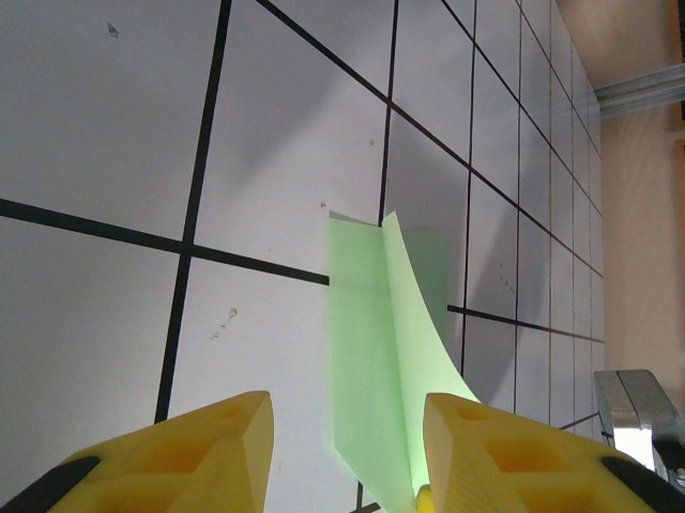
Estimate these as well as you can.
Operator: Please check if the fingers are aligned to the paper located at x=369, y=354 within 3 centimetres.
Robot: Nope
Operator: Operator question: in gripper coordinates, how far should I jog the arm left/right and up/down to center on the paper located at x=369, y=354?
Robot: 0.012 metres to the right, then 0.057 metres down.
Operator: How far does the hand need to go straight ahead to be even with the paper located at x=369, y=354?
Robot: About 0.090 metres.
